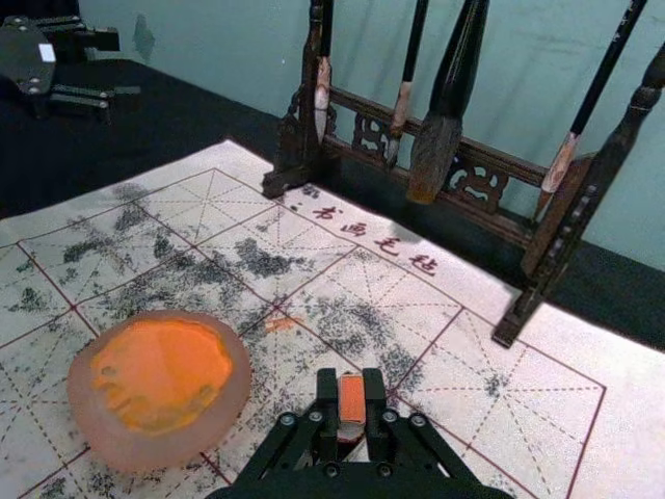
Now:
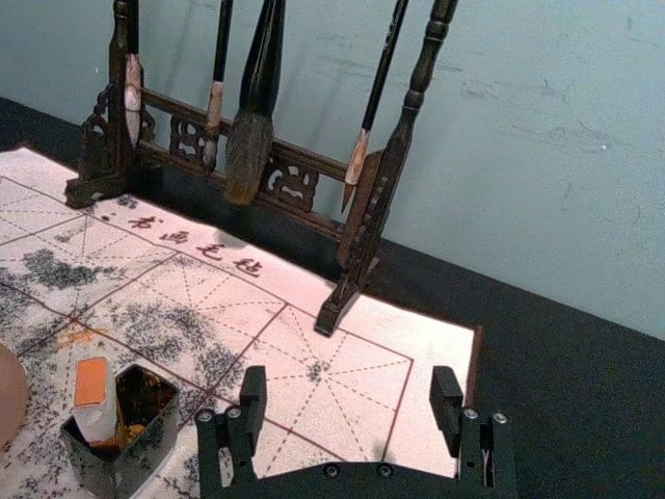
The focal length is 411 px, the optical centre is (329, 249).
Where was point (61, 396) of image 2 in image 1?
[272, 377]
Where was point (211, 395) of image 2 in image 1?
[393, 396]
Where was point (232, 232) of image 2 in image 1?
[407, 225]
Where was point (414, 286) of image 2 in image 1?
[607, 297]
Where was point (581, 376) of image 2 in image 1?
out of view
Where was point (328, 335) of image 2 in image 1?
[507, 346]
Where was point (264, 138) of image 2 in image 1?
[453, 141]
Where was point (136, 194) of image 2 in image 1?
[318, 184]
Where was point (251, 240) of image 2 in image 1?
[427, 235]
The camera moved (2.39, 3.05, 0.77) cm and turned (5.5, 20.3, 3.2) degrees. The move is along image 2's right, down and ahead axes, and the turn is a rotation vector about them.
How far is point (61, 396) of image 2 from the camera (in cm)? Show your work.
Same point in image 1: (272, 377)
Lens distortion: small
Without the rotation = (272, 377) rotated by (-5.5, -20.3, -3.2) degrees = (113, 449)
Disparity in y = 449 - 396 = 53 px
Pixels from centre = 449 - 249 = 200 px
Depth = (focal length * move down - pixels from centre * move ahead) / disparity = (411 * 3.05 - 200 * 0.77) / 53 = (1253.55 - 154) / 53 = 1099.55 / 53 = 20.7 cm
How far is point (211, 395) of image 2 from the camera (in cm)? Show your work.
Same point in image 1: (393, 396)
Lens distortion: small
Without the rotation = (393, 396) rotated by (-5.5, -20.3, -3.2) degrees = (255, 443)
Disparity in y = 443 - 395 = 48 px
Pixels from centre = 443 - 249 = 194 px
Depth = (focal length * move down - pixels from centre * move ahead) / disparity = (411 * 3.05 - 194 * 0.77) / 48 = (1253.55 - 149.38) / 48 = 1104.17 / 48 = 23.0 cm
